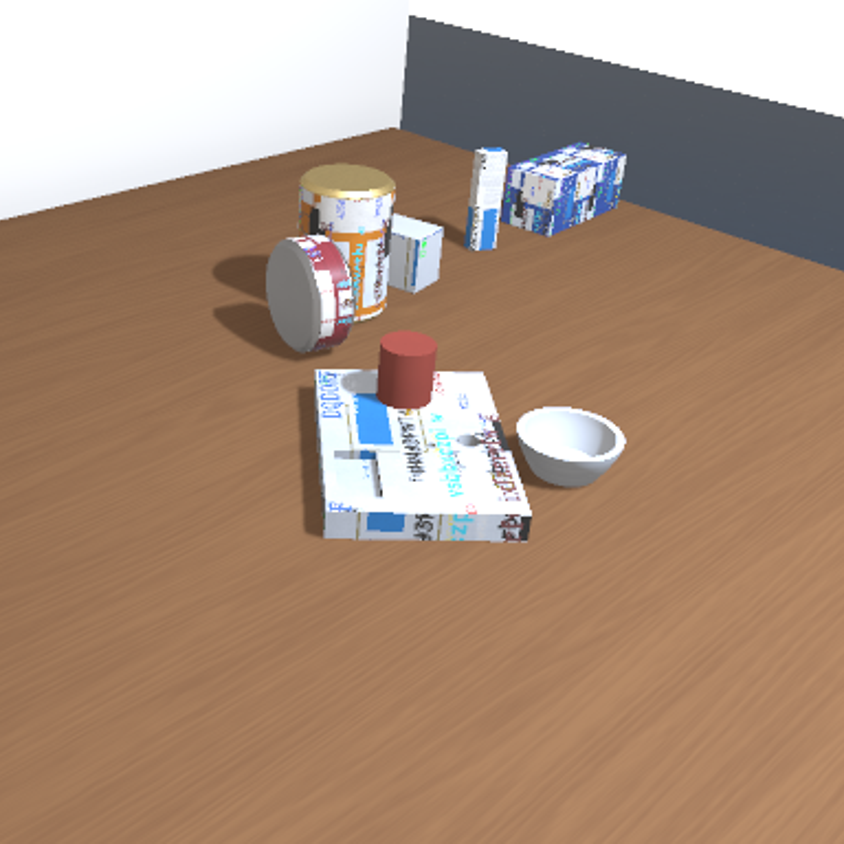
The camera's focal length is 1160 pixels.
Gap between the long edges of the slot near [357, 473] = 1 inch
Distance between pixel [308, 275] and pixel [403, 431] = 6 inches
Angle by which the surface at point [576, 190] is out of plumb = 0°
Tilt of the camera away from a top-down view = 60°
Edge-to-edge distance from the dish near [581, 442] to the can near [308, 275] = 6 inches
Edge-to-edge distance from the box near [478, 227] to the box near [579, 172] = 2 inches
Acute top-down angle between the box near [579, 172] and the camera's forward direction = 35°
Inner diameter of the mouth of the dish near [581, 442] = 2 inches
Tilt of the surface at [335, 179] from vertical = 89°
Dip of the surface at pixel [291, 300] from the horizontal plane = 90°
